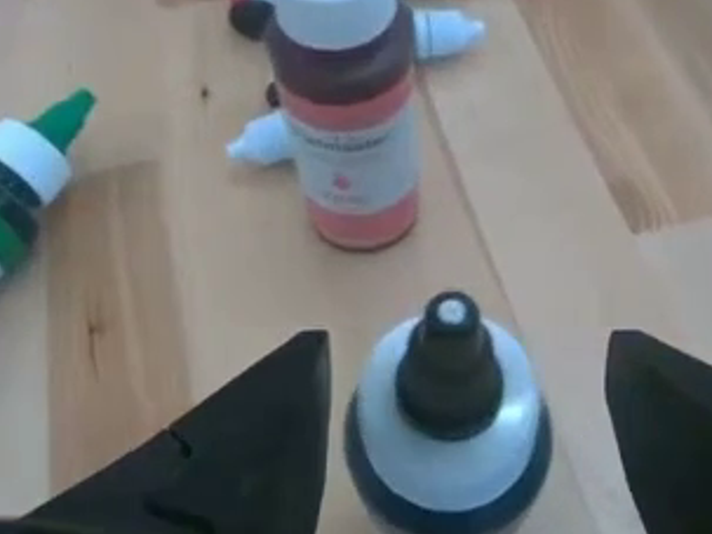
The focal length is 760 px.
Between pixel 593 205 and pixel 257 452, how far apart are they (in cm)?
18.8

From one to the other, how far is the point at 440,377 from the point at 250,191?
5.91 inches

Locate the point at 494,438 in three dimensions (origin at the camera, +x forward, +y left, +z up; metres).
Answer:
(0.120, -0.022, -0.027)

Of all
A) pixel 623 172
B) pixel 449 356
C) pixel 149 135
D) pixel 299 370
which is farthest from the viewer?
pixel 149 135

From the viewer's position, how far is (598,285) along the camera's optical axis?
0.222m

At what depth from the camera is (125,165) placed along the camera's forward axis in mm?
260

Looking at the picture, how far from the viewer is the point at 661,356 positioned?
0.307 ft

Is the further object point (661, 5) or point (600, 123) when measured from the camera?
point (661, 5)

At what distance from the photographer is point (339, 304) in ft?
0.744

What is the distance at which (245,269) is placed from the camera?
23.6 centimetres

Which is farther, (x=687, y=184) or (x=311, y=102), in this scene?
(x=687, y=184)

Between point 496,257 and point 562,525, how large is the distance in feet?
0.258

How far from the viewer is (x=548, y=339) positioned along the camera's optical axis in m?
0.215

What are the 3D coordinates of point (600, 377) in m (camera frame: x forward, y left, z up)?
(0.208, -0.067, -0.030)

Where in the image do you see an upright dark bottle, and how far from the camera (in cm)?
(445, 434), 11.8 cm

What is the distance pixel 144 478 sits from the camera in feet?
0.221

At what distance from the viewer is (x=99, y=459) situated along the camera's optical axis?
210 millimetres
